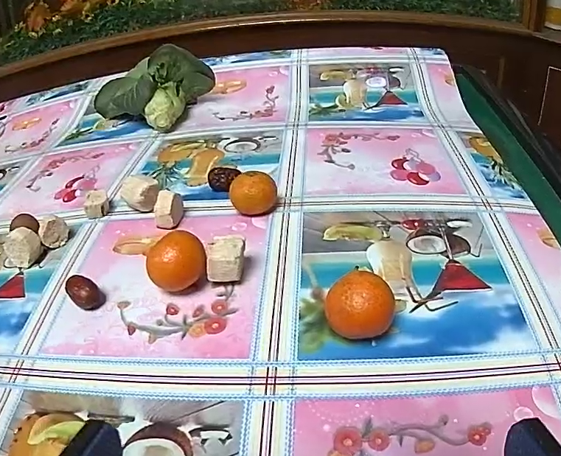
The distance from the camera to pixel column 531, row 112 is 121.9 cm.
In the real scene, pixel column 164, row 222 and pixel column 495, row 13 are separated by 124.2 cm, point to point.
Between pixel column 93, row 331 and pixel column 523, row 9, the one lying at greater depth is pixel column 523, row 9.
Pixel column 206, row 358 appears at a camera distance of 20.8 cm.
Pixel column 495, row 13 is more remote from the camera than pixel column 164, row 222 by 81.8 cm.
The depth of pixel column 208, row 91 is 49.0 cm.
